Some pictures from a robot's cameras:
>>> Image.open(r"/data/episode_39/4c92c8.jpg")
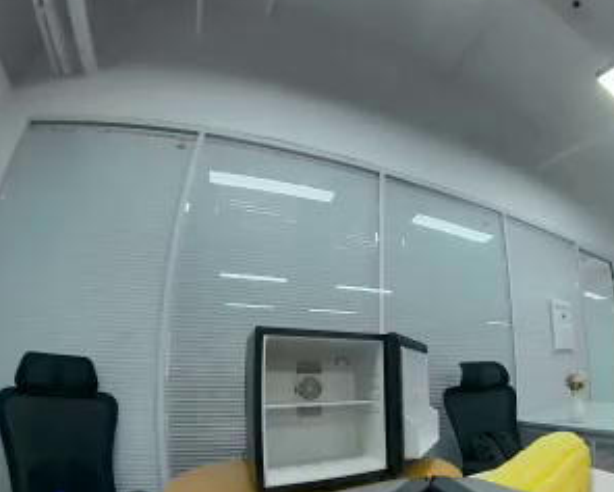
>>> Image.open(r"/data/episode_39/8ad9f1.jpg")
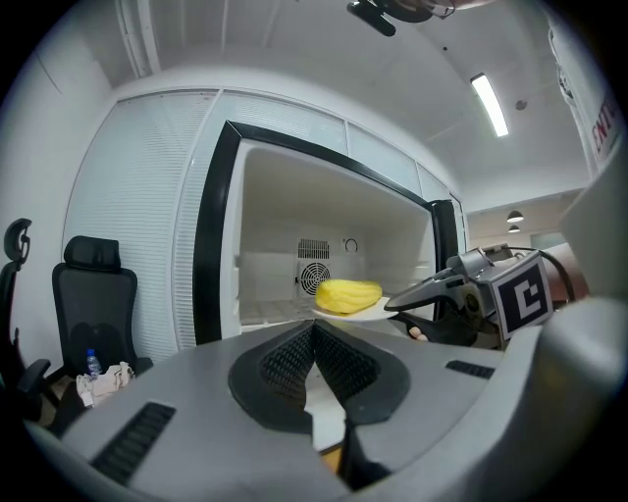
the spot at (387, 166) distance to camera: 1.20 m.
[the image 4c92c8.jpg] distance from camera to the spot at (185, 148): 1.76 m.
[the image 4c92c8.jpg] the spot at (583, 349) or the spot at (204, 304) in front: The spot at (204, 304).
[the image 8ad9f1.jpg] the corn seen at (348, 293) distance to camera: 0.19 m.
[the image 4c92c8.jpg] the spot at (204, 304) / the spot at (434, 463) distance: 1.20 m.
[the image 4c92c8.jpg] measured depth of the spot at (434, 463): 0.88 m.
